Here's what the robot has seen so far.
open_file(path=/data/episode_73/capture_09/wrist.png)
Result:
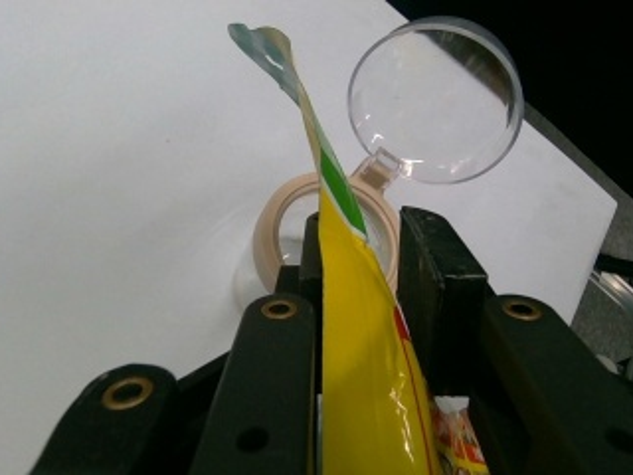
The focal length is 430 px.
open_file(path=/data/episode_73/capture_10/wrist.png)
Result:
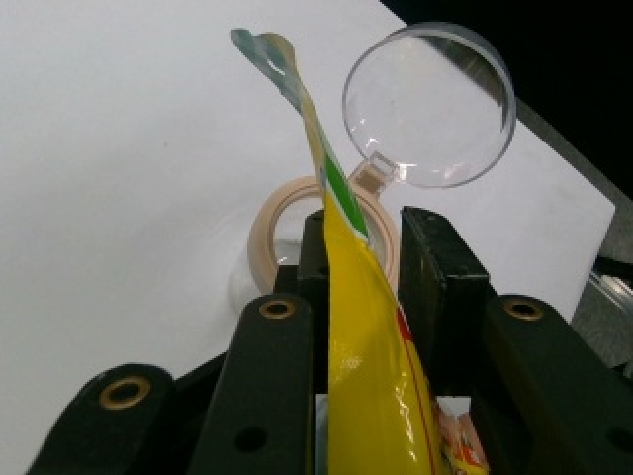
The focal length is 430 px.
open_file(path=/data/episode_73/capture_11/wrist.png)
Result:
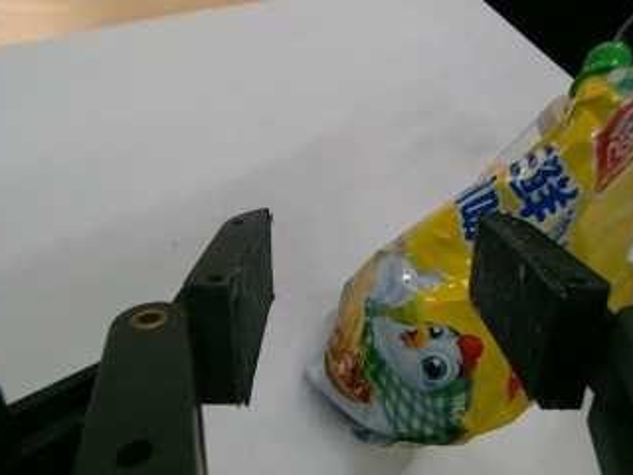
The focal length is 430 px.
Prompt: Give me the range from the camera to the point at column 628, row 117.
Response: About 5.5 inches.

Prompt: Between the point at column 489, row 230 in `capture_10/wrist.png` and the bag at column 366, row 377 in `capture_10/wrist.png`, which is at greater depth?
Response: The point at column 489, row 230 in `capture_10/wrist.png`.

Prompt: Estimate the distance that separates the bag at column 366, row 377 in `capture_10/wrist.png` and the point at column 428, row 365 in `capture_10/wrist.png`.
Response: About 0.6 inches.

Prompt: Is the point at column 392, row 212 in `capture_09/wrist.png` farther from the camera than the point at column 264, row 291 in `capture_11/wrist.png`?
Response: Yes.

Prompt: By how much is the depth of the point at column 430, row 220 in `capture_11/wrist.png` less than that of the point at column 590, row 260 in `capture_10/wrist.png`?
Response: 8.0 inches.

